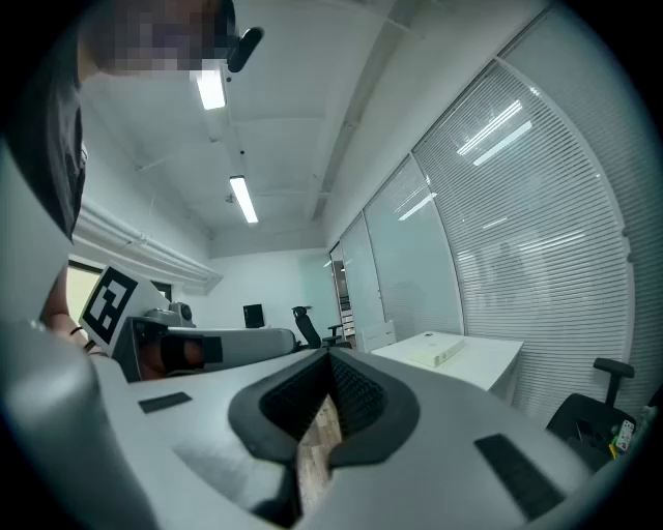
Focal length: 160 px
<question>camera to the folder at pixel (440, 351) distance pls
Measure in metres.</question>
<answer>0.676</answer>
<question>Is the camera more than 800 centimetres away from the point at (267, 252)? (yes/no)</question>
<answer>No</answer>
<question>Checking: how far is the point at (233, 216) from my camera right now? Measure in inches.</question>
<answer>125.9</answer>
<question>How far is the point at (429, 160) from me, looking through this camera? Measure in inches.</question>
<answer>40.6</answer>
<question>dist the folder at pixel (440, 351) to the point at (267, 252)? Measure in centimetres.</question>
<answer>377.7</answer>
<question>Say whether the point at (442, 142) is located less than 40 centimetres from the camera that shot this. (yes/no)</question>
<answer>No</answer>
